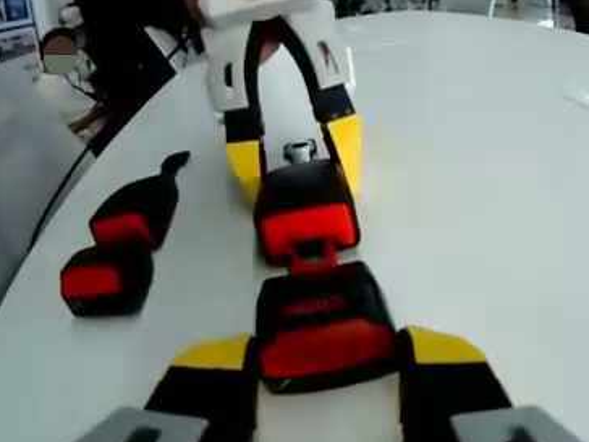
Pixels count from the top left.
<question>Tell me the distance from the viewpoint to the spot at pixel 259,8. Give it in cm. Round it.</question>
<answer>About 13 cm.</answer>
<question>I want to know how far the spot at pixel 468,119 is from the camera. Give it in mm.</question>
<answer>About 275 mm.</answer>
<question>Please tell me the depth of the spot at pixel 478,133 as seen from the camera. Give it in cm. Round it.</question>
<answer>About 25 cm.</answer>
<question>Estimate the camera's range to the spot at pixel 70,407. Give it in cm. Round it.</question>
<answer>About 12 cm.</answer>
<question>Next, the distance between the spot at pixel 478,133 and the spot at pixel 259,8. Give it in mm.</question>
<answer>About 208 mm.</answer>
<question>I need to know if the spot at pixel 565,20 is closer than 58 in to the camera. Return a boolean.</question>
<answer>False</answer>
